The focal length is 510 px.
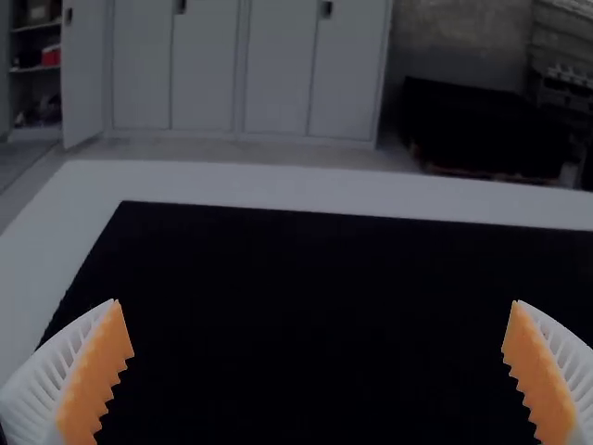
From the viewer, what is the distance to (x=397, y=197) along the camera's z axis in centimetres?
101.1

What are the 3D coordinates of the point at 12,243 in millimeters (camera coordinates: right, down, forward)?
(-528, 20, 713)

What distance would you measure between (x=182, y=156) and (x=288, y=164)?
69.2 cm

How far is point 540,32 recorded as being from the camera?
11.862 feet

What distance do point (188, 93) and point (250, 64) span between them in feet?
1.564

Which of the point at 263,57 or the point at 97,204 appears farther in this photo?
the point at 263,57

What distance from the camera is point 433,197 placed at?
40.56 inches

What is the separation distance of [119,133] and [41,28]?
1217 mm

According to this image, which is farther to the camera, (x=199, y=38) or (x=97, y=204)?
(x=199, y=38)

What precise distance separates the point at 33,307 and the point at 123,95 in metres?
3.081

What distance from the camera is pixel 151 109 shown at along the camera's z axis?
3.338 metres

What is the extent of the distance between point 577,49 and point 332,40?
2.250m

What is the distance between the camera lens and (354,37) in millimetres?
3189

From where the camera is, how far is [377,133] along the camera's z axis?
386.6 centimetres

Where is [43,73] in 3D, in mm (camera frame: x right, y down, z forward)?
(-2355, -1326, 3465)

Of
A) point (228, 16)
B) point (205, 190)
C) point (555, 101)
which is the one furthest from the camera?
point (555, 101)

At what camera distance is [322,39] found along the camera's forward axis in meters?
3.188

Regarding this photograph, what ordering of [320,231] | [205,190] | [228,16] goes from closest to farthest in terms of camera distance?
1. [320,231]
2. [205,190]
3. [228,16]

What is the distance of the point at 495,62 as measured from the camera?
3703 mm

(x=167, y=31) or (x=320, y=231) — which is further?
(x=167, y=31)

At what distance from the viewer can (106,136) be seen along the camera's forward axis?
342.5 cm

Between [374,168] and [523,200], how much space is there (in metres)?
2.200

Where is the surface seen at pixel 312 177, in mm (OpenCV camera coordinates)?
(-22, -113, 1067)
